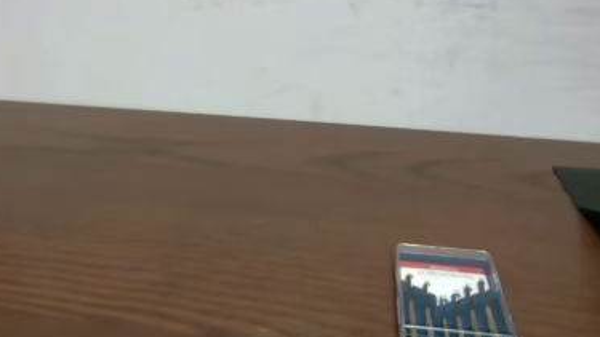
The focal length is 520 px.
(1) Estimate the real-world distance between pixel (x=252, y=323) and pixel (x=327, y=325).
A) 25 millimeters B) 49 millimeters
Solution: B
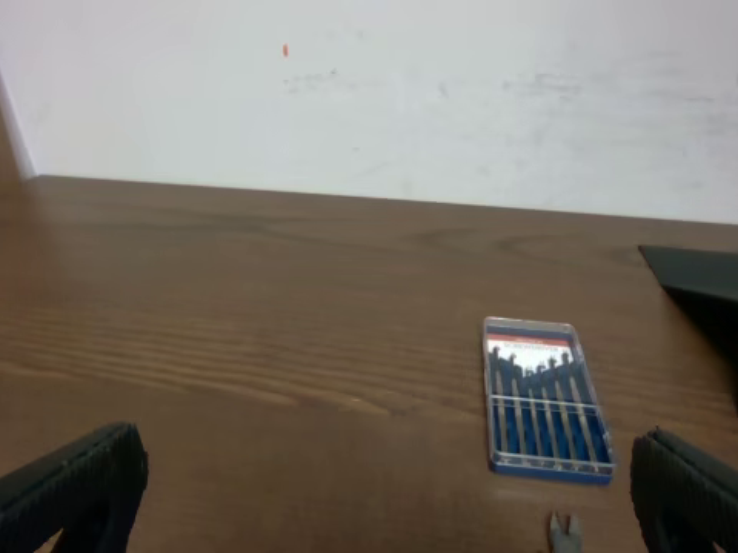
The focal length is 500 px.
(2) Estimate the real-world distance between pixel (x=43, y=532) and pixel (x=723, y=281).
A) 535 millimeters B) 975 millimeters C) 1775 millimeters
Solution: A
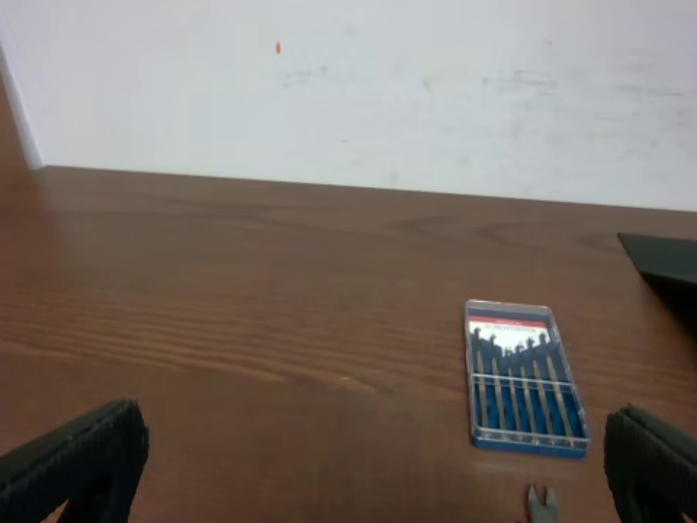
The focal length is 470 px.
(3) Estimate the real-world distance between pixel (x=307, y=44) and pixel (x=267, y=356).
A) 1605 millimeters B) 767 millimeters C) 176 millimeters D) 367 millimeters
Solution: D
